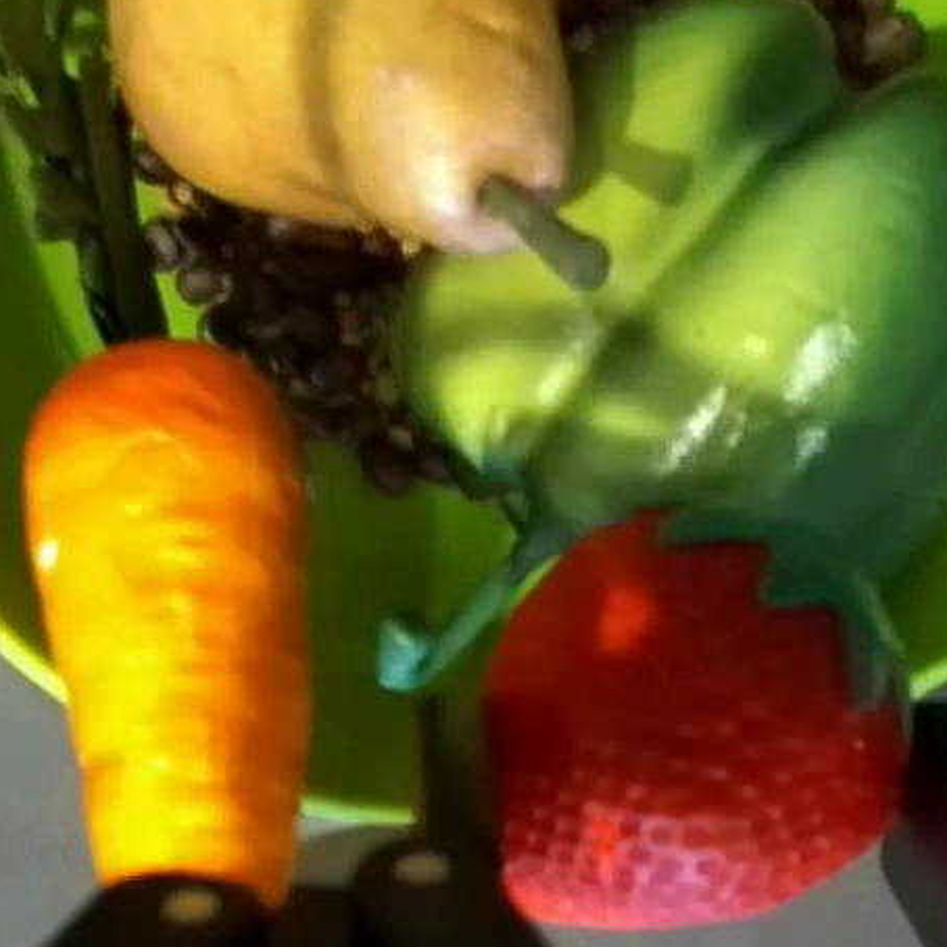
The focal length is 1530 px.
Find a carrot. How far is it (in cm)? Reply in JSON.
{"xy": [174, 599], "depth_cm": 18.5}
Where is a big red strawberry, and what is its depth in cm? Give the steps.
Pixel: (685, 808)
Opposite edges: (670, 543), (718, 923)
Size in the image = sqrt((718 - 670)^2 + (923 - 543)^2) = 383 px
Actual size: about 4.0 cm
Depth = focal length * actual size / size in the image = 1530 * 4.0 / 383 = 16.0 cm
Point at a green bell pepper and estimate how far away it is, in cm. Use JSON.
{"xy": [820, 282], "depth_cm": 18.5}
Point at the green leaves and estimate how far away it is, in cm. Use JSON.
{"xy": [854, 608], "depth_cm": 15.8}
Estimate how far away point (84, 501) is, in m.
0.187
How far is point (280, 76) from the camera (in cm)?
18.8
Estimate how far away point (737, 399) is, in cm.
18.9
